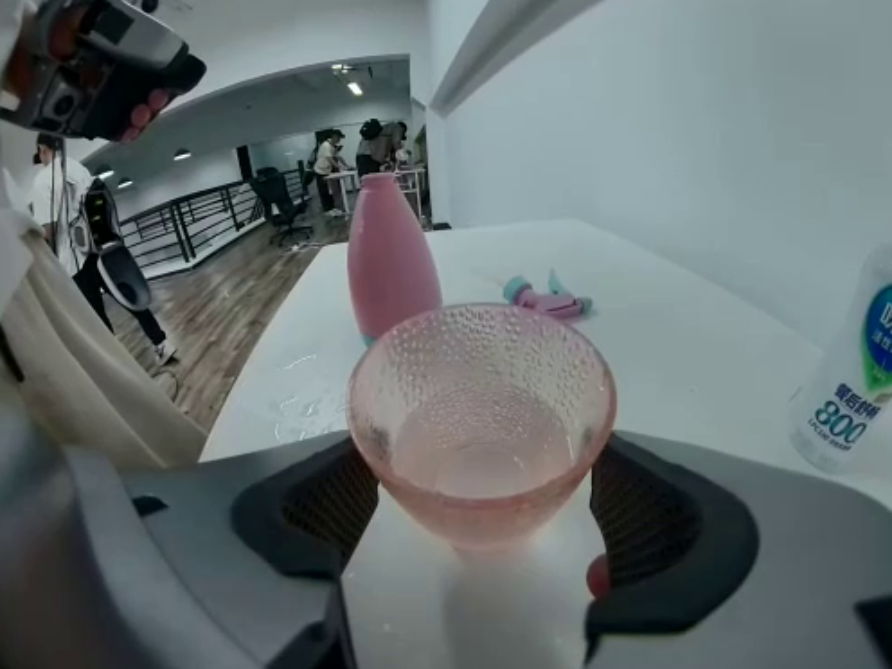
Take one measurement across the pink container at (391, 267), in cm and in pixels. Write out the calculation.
Physical span ≈ 6.9 cm
Opposite edges: (347, 263), (427, 243)
Span in the image = √((427 − 347)² + (263 − 243)²) = 82 px
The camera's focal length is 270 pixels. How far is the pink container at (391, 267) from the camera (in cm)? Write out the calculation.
Distance from the camera = focal length × physical span ÷ span in the image = 270 × 6.9 ÷ 82 = 22.7 cm
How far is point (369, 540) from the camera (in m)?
0.111
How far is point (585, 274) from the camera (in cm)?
38.0
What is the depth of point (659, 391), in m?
0.189
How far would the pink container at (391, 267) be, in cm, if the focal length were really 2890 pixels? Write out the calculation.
Distance from the camera = focal length × physical span ÷ span in the image = 2890 × 6.9 ÷ 82 = 243.2 cm
